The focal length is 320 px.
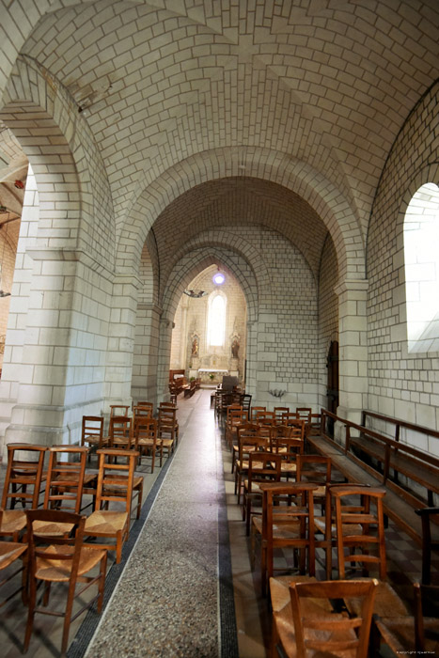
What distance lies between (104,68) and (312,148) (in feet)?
12.7

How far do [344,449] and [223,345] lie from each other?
1910cm

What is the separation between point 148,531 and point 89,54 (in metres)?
5.93

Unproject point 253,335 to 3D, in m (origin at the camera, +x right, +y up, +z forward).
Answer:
(1.21, -0.22, 11.40)

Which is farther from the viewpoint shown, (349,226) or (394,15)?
(349,226)

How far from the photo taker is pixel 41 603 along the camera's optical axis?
204cm

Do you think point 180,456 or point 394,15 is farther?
point 180,456

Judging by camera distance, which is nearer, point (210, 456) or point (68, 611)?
point (68, 611)

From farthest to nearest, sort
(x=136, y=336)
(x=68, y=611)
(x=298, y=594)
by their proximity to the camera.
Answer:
1. (x=136, y=336)
2. (x=68, y=611)
3. (x=298, y=594)

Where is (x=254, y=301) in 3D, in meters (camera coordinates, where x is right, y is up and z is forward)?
(1.25, 1.00, 11.49)

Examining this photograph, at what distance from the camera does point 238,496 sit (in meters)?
3.88

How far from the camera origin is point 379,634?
171cm

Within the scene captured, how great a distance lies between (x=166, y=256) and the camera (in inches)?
419

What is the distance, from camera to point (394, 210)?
5.29m

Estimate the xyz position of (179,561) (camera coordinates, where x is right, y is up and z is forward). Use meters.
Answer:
(-0.33, -1.90, 2.61)

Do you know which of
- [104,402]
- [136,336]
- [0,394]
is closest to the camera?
[0,394]

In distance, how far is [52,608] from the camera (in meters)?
2.00

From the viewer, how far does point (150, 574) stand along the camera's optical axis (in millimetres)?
2410

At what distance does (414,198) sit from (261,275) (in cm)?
642

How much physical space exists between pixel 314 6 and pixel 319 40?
1.47ft

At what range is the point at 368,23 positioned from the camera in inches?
167

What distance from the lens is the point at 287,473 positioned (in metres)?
3.89

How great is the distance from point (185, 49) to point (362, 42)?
8.30ft
